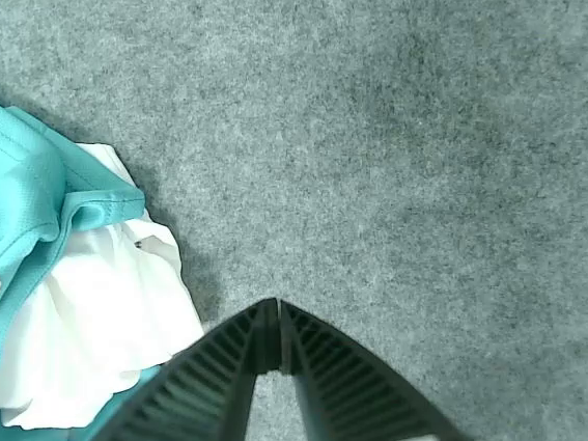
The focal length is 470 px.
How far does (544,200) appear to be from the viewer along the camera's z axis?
0.230 meters

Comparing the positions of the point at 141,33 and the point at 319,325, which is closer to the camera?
the point at 319,325

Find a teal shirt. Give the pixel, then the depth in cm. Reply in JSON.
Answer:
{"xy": [12, 221], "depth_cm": 18.9}

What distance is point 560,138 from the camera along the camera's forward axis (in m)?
0.225

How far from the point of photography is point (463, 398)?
0.245 metres

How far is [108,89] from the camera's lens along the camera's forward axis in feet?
0.772

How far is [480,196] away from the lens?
232 mm

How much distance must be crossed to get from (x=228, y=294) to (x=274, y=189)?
0.060m

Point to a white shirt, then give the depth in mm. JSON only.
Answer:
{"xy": [101, 326], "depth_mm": 213}

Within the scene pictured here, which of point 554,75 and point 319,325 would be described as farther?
point 554,75

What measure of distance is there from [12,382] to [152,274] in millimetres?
76

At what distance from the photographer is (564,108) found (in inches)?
8.78

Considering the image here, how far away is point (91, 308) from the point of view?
0.697 feet

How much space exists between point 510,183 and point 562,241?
1.58 inches

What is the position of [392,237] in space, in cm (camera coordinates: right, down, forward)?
(5.0, 0.8, 23.7)

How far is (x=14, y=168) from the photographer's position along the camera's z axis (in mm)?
206

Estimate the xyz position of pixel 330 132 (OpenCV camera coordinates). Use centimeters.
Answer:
(1.8, -4.3, 23.1)

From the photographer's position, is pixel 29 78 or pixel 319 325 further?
pixel 29 78

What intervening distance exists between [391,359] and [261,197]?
0.110m
